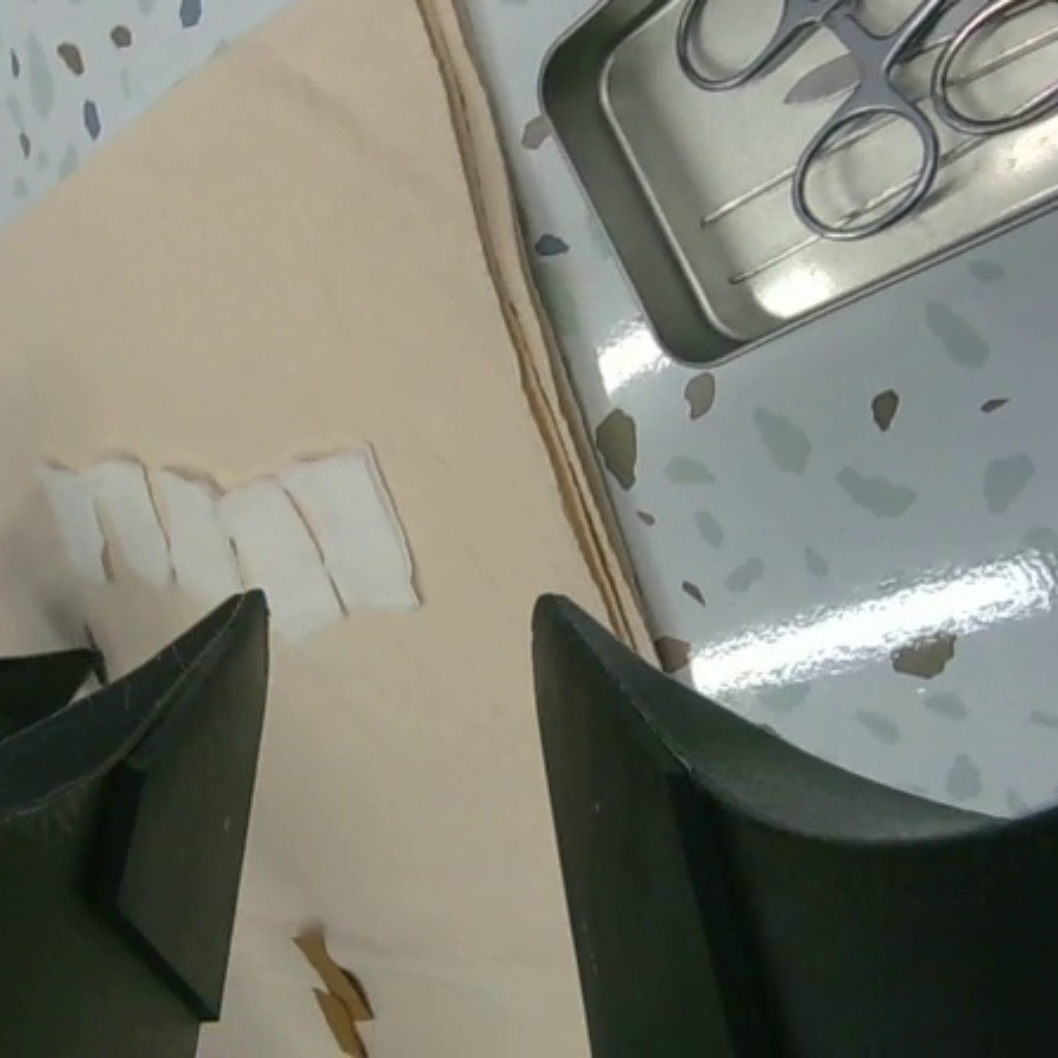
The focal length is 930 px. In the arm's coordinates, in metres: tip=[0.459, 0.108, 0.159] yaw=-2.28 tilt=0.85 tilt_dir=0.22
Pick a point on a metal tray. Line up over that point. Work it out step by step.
Metal tray: at (675, 159)
Where the gripper would land: (767, 412)
Gap right in the picture ~ -0.031 m
Gap up in the picture ~ 0.063 m
Picture right, in the arm's axes = (cos(yaw), sin(yaw)) = (cos(-2.28), sin(-2.28)) = (-0.651, -0.759)
Picture up, in the arm's axes = (-sin(yaw), cos(yaw)) = (0.759, -0.651)
Move = gap right * picture right + gap up * picture up = -0.031 * (-0.651, -0.759) + 0.063 * (0.759, -0.651) = (0.068, -0.017) m
New position = tip + move = (0.459, 0.108) + (0.068, -0.017) = (0.527, 0.091) m
Distance to move = sqrt(0.068**2 + (-0.017)**2) = 0.070 m
Already lined up (within 0.02 m)? 0.070 >= 0.02, so no
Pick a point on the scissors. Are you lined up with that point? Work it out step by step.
Scissors: at (874, 100)
Where the gripper would land: (767, 412)
Gap right in the picture ~ 0.016 m
Gap up in the picture ~ 0.077 m
Picture right, in the arm's axes = (cos(yaw), sin(yaw)) = (cos(-2.28), sin(-2.28)) = (-0.651, -0.759)
Picture up, in the arm's axes = (-sin(yaw), cos(yaw)) = (0.759, -0.651)
Move = gap right * picture right + gap up * picture up = 0.016 * (-0.651, -0.759) + 0.077 * (0.759, -0.651) = (0.048, -0.062) m
New position = tip + move = (0.459, 0.108) + (0.048, -0.062) = (0.507, 0.046) m
Distance to move = sqrt(0.048**2 + (-0.062)**2) = 0.078 m
Lined up (within 0.02 m)? 0.078 >= 0.02, so no
